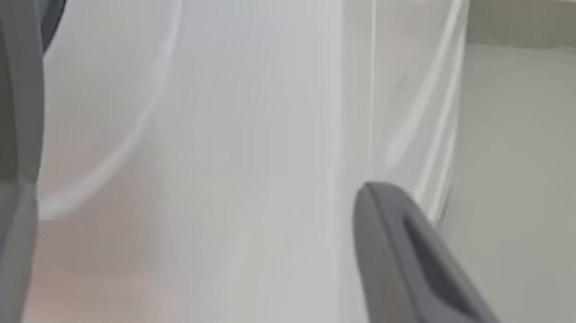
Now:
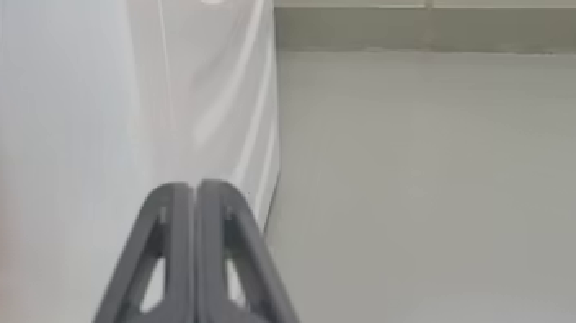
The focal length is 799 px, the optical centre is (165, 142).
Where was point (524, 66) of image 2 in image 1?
out of view
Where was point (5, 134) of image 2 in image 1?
[169, 145]
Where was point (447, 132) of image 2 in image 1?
out of view
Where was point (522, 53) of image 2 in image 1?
out of view
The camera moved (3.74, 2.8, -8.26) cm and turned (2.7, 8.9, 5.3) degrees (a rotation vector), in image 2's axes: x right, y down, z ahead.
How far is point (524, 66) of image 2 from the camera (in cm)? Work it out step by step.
Match in image 1: out of view, so can't triangulate
Depth by eye ≈ 121.8 cm
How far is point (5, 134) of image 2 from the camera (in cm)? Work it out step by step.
Match in image 1: (169, 145)
Lens distortion: small
With the camera's turn undone = (169, 145) rotated by (-2.7, -8.9, -5.3) degrees = (46, 188)
Parallax in y = 188 − 134 = 54 px
Pixels from centre = 188 − 142 = 46 px
Depth = (focal length × move down − pixels from centre × move ahead) / parallax = (799 × 2.8 − 46 × (-8.26)) / 54 = (2237.2 − (-379.96)) / 54 = 2617.16 / 54 = 48.5 cm
